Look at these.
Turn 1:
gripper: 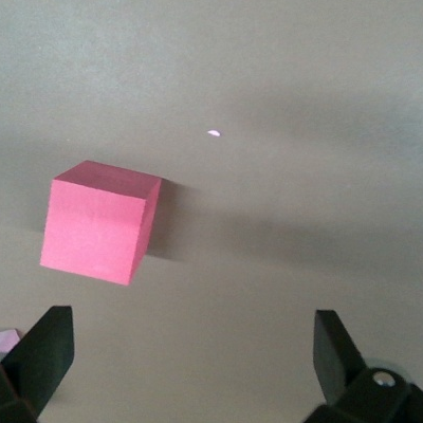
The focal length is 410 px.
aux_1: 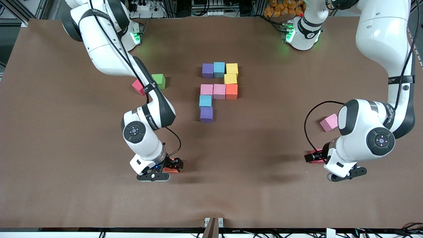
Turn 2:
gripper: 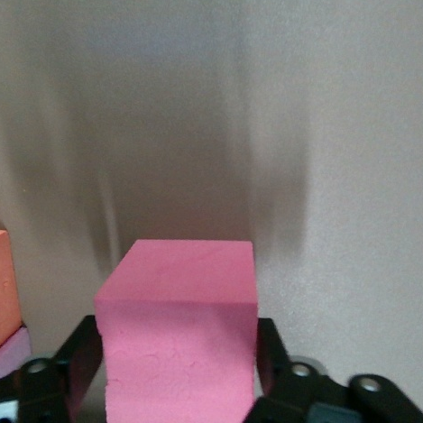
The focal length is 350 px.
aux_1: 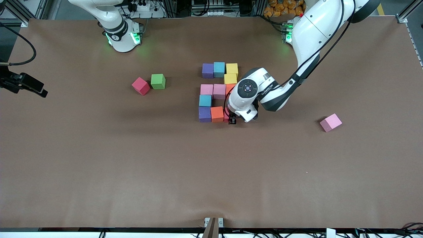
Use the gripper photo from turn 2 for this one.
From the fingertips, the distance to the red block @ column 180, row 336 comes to 1.7in.
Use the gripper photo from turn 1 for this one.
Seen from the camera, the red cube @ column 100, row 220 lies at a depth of 10.1in.
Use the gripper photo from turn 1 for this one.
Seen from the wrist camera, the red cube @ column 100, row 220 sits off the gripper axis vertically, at 1.0in up.
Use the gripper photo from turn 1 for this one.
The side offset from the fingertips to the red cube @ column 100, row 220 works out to 2.5in to the left.
